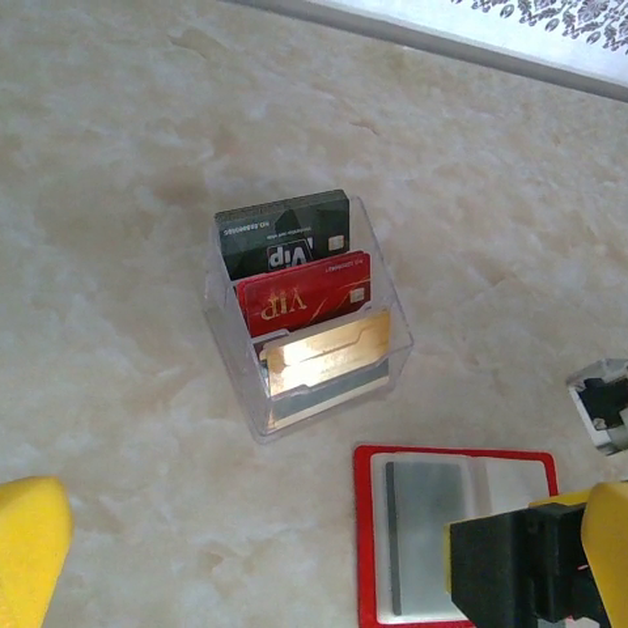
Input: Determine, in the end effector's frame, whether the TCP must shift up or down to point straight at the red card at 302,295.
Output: Down
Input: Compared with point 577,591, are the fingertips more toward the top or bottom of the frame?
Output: Top
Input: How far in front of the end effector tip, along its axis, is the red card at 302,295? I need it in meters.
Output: Approx. 0.211 m
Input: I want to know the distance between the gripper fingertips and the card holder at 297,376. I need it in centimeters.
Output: Approx. 20.6 cm
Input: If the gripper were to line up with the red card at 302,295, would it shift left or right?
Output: Left
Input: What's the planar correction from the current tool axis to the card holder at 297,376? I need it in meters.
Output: Left 0.017 m / down 0.089 m
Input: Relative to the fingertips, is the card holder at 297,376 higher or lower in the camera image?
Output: Higher
